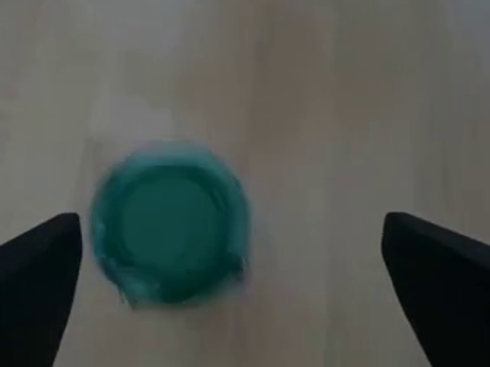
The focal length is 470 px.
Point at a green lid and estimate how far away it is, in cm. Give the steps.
Position in the image: (167, 223)
Edge pixels: (90, 227), (248, 222)
Apparent size = √((248 − 90)² + (227 − 222)²) = 158 px
Physical size ≈ 4.3 cm
Depth = focal length × physical size / apparent size = 470 × 4.3 / 158 = 12.8 cm
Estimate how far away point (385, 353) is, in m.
0.213
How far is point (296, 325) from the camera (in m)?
0.218
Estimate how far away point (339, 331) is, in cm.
21.7
